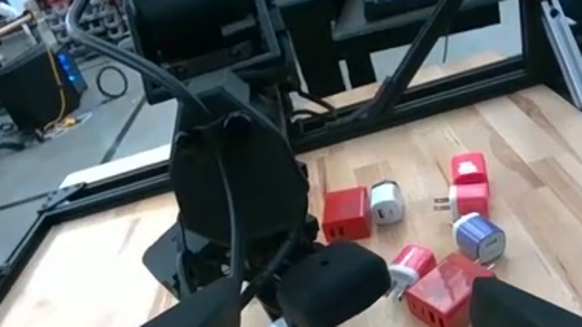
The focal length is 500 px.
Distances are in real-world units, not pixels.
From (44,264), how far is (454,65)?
65.2 centimetres

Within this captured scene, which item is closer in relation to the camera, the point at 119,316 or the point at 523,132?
the point at 119,316

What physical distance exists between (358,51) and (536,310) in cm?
89.2

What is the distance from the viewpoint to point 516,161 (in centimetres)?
53.1

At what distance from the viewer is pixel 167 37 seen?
0.915 feet

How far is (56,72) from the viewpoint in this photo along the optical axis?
4.721m

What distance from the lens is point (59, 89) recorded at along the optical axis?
4.732 m

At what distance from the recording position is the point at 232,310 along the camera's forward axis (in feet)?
0.311

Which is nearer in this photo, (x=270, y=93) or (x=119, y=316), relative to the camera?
(x=270, y=93)

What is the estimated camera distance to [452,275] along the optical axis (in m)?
0.377

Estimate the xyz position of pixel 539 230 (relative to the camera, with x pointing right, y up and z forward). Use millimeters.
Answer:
(220, -59, 429)

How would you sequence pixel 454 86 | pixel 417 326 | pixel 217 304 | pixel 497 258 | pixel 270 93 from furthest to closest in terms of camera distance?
pixel 454 86 > pixel 497 258 > pixel 417 326 > pixel 270 93 > pixel 217 304

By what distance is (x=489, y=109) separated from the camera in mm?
650

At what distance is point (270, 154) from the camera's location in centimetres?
23.3

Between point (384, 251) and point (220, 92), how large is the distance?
29.4cm

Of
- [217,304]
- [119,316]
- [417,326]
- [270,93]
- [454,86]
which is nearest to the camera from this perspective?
[217,304]

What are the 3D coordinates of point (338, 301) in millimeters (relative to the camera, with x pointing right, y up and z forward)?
(27, -79, 280)

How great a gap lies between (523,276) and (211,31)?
301 mm

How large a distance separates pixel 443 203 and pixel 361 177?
12.1 cm

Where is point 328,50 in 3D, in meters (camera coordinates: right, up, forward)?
(0.072, 0.207, 0.947)

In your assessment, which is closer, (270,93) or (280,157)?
(280,157)

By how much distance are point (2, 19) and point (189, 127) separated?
5576 millimetres

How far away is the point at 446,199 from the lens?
509 mm
